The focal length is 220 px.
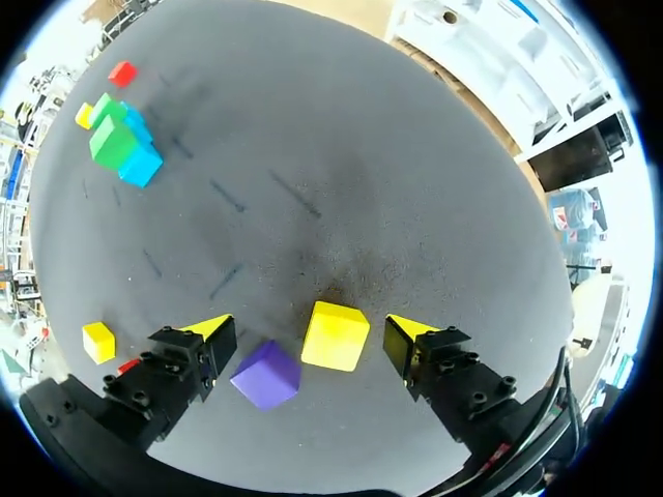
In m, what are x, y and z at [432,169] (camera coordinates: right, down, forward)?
(0.085, -0.053, 0.139)

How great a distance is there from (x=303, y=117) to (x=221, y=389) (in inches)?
8.70

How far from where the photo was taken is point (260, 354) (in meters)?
0.12

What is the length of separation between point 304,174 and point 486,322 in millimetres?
186

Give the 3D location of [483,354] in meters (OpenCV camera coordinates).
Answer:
(0.144, 0.099, 0.130)

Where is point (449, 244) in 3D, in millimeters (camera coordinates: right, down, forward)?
(94, 3, 136)

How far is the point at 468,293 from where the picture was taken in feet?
0.44

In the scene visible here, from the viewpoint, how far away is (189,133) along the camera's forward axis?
0.477 feet

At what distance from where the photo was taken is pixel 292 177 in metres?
0.14

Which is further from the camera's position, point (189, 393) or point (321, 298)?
point (321, 298)

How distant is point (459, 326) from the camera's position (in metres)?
0.13

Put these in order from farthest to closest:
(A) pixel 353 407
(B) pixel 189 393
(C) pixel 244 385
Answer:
(A) pixel 353 407 > (C) pixel 244 385 > (B) pixel 189 393

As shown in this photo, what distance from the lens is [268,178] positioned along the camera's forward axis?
0.14 metres

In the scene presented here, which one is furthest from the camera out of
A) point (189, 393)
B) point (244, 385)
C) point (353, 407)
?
point (353, 407)

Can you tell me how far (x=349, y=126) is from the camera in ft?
0.47

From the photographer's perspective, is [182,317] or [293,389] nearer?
[293,389]

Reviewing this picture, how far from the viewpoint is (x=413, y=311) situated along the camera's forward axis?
13.4 cm

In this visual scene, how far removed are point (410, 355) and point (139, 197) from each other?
8.80 inches

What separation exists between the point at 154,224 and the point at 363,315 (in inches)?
6.78

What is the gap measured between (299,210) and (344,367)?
0.10 metres

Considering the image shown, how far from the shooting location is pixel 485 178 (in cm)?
13.8

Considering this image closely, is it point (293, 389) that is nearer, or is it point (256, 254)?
point (293, 389)

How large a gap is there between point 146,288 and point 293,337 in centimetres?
12.9
